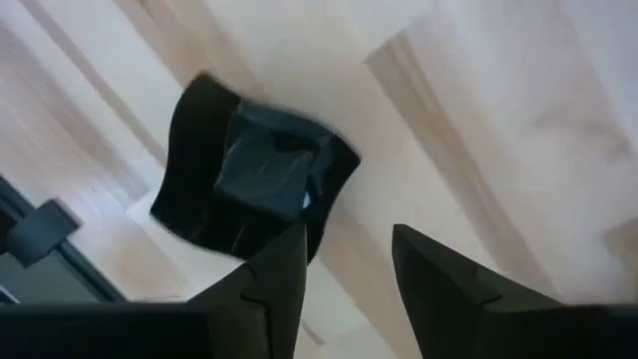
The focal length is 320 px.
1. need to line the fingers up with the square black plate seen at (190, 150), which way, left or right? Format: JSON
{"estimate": "left"}
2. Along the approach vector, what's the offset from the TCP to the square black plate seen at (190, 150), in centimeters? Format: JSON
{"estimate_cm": 7.0}
